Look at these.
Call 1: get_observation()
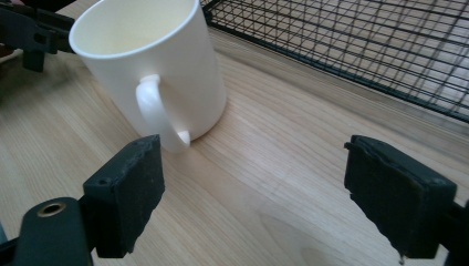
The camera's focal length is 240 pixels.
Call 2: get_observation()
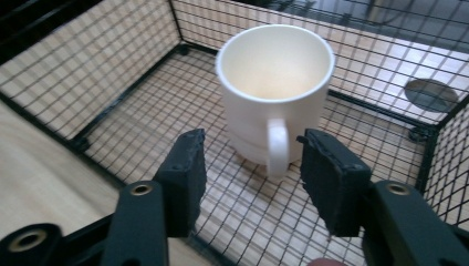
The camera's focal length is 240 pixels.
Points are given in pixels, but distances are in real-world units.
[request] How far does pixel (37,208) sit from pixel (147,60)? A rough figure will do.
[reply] 22 centimeters
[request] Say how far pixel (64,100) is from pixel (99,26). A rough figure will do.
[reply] 17 centimeters
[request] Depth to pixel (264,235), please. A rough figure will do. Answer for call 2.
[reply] 19 centimeters
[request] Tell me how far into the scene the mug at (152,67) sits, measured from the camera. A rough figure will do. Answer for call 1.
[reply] 13 centimeters
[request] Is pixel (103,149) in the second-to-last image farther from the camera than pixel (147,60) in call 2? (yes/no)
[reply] no
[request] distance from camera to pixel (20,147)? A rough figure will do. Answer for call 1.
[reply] 22 centimeters
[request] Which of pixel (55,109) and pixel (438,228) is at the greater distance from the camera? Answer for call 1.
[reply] pixel (55,109)
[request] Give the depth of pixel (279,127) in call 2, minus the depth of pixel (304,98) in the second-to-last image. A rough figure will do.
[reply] -5 centimeters
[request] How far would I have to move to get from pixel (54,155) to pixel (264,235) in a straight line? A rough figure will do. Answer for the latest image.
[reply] 24 centimeters
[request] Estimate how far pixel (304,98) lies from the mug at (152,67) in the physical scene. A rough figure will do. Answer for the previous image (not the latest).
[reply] 13 centimeters
